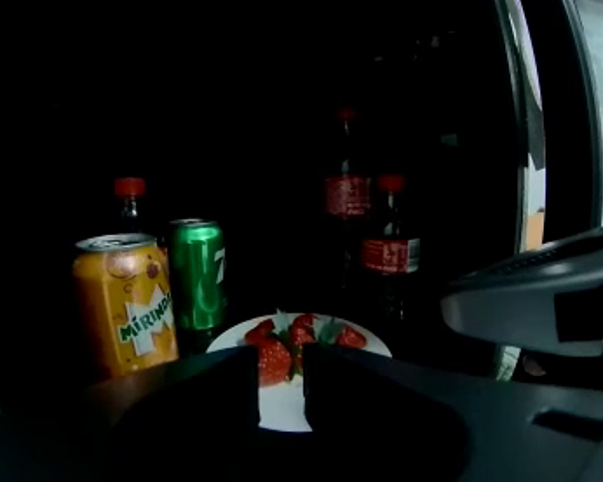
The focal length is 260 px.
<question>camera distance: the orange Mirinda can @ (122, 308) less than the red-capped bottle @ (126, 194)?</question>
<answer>yes</answer>
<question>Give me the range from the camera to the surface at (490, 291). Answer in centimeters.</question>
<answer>The surface at (490, 291) sits about 10.6 centimeters away.</answer>
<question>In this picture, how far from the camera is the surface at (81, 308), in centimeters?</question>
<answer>About 12.1 centimeters.</answer>
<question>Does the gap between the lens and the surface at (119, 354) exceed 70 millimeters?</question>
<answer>yes</answer>
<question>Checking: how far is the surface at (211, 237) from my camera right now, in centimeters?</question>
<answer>Maybe 23.4 centimeters.</answer>
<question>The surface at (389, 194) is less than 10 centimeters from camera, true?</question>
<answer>no</answer>
